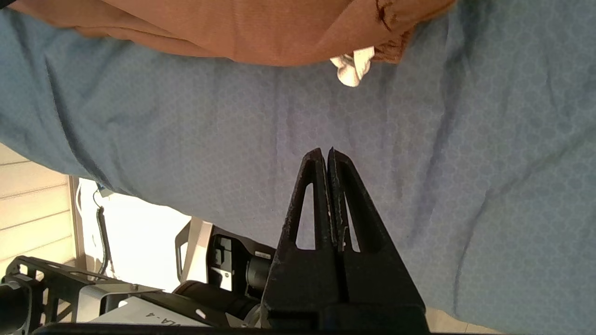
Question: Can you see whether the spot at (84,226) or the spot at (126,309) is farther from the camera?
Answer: spot at (84,226)

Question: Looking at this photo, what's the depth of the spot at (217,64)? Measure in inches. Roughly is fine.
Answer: 10

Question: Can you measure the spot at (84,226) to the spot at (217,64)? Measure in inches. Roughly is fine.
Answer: 61

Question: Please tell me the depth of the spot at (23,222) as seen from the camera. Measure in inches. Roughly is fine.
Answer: 49

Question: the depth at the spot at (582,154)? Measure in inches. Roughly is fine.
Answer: 6

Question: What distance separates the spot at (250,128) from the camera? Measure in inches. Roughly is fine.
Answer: 10

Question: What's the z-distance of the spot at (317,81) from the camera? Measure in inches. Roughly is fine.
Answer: 9

